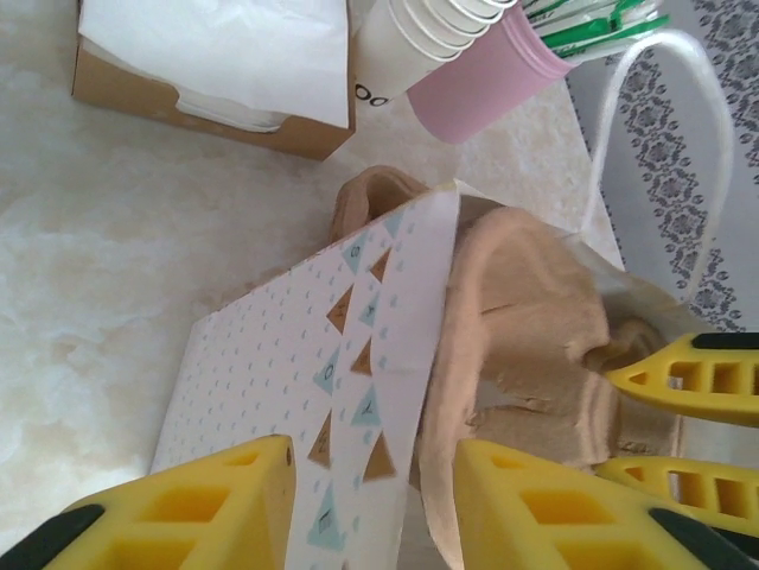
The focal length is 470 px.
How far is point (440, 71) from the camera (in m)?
0.49
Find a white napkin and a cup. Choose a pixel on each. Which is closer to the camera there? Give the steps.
White napkin: at (273, 56), depth ≈ 38.0 cm
Cup: at (510, 64), depth ≈ 43.7 cm
Comparison: 38.0 < 43.7
Closer: white napkin
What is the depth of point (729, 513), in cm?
14.8
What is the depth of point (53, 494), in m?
0.28
